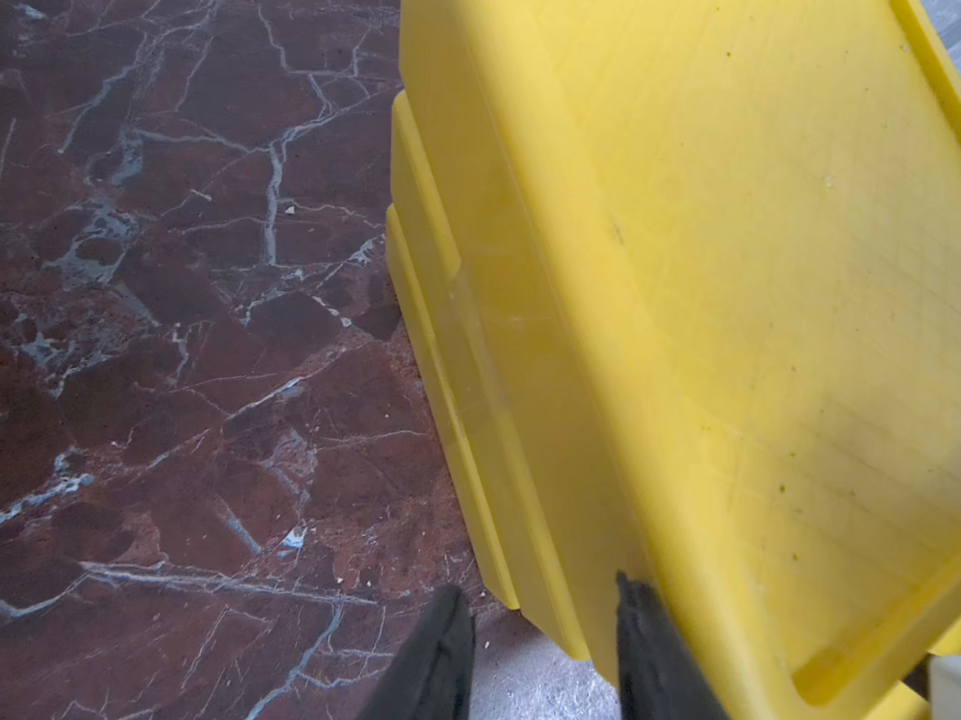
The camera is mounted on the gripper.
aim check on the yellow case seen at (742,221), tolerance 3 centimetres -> no
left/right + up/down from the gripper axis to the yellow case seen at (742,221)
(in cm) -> right: 5.1 centimetres and up: 6.2 centimetres
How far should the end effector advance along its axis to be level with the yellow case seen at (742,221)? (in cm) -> 5.6 centimetres
